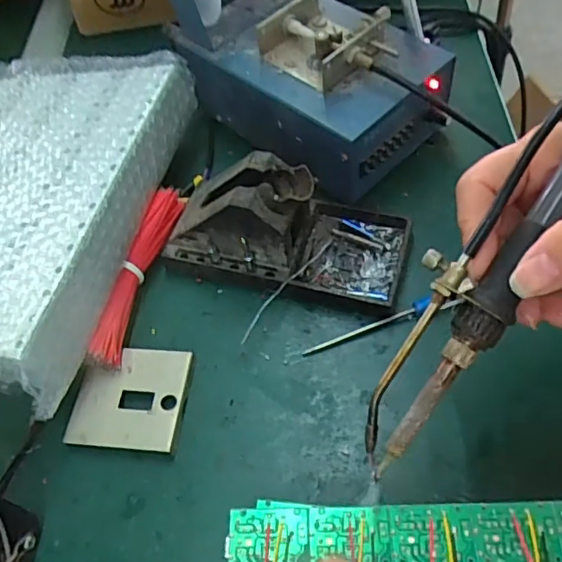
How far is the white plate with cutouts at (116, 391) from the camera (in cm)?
34.7
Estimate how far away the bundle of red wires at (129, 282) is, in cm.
38.2
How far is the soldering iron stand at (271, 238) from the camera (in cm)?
37.8
